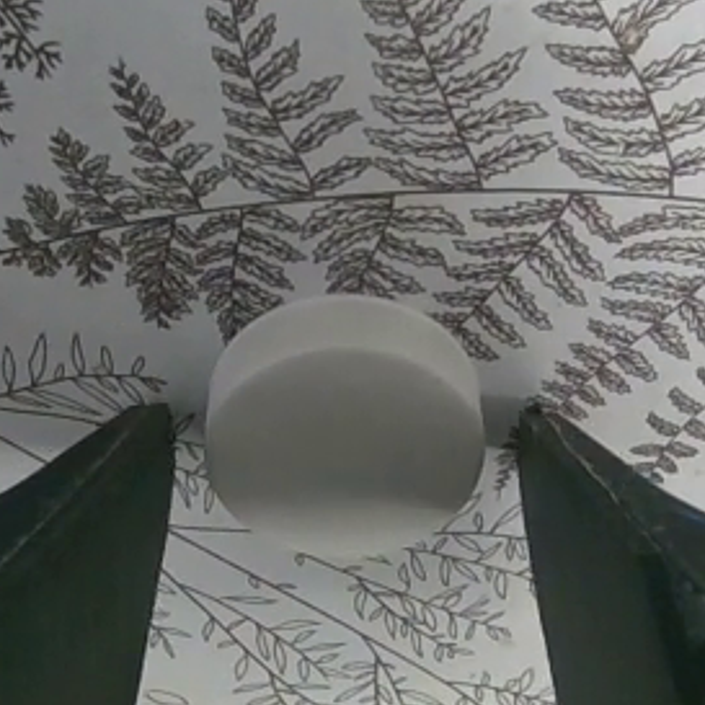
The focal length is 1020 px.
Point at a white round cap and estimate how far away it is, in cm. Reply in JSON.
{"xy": [344, 414], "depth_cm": 13.4}
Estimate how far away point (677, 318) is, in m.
0.141
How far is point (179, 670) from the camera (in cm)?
18.1
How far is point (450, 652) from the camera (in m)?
0.180
